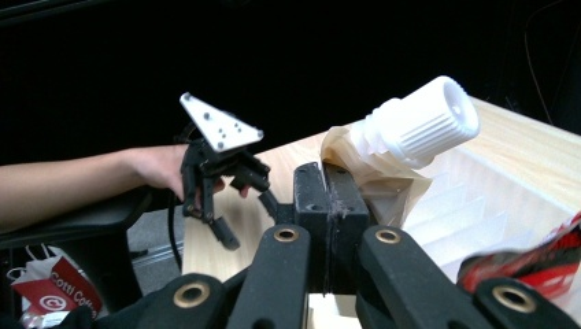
estimated depth of the spot at (225, 144) - 0.317 metres.
distance between the spot at (103, 213) and the spot at (188, 87) - 0.757 metres.
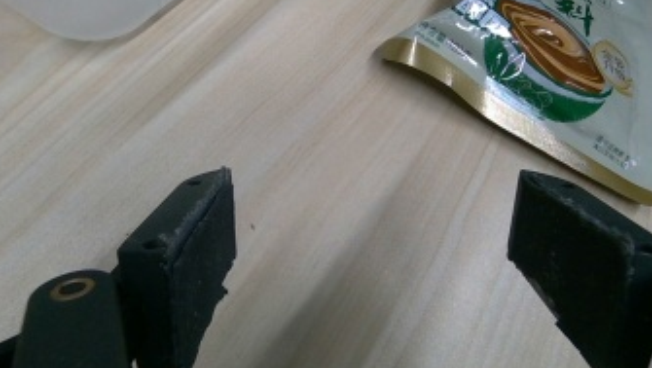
estimated depth of the spot at (491, 110) - 0.162 metres.
distance between the spot at (590, 45) and the spot at (520, 263) - 0.139 metres.
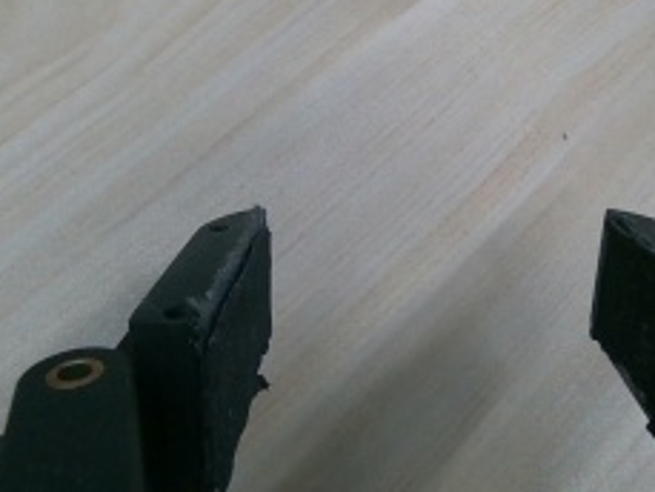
estimated depth of the spot at (390, 353) - 0.126 metres.
distance between the spot at (427, 336) and the spot at (141, 264) - 0.060 metres.
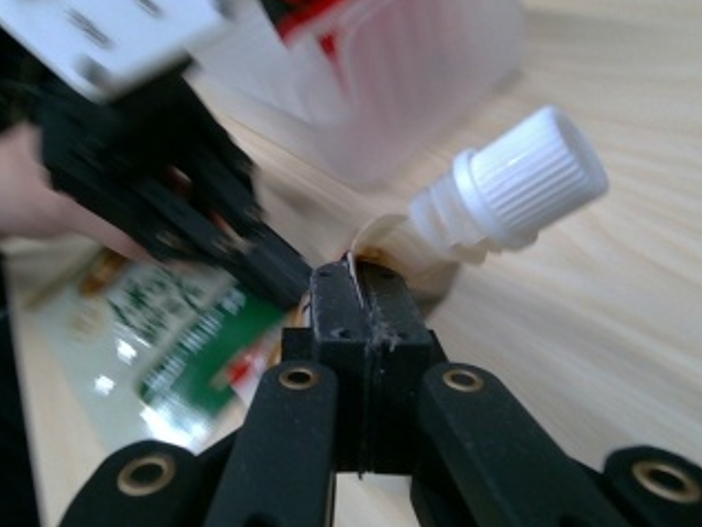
estimated depth of the spot at (158, 191) - 0.192 metres.
distance between the spot at (282, 242) and the spot at (446, 388) - 0.147 metres.
